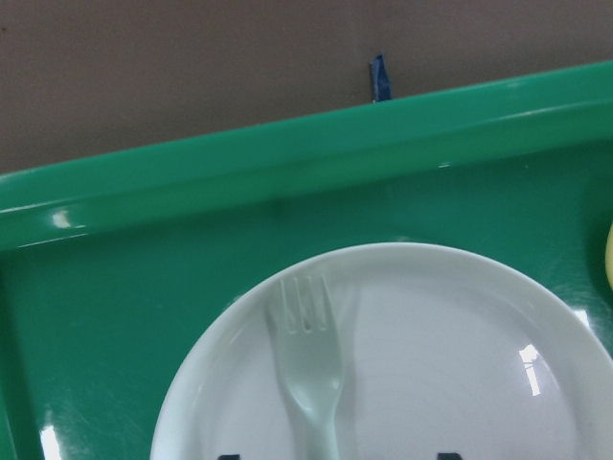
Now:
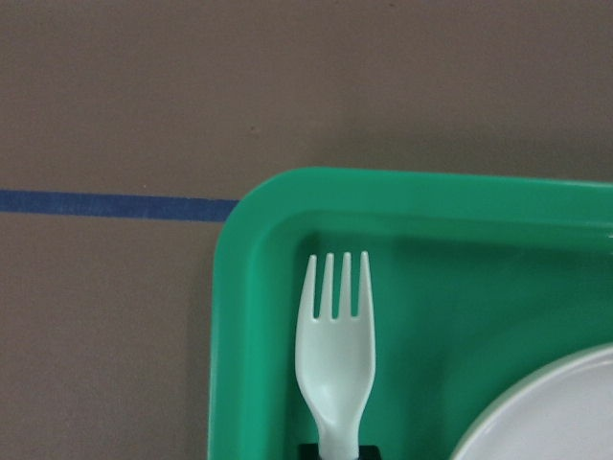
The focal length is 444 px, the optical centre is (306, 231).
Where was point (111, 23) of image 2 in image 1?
out of view
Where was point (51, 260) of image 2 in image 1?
out of view
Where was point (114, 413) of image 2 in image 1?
out of view
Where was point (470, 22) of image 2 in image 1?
[71, 29]
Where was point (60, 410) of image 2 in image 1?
out of view
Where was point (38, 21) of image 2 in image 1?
out of view
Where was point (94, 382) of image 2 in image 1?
out of view
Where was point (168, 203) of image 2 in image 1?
out of view
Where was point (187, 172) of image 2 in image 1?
out of view
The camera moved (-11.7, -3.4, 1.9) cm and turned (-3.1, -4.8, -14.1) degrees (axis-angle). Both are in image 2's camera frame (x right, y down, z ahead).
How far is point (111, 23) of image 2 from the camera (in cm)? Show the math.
In image 1: out of view, so can't triangulate
Depth ≈ 17.7 cm
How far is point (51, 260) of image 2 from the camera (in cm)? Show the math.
In image 1: out of view, so can't triangulate
Depth ≈ 19.1 cm
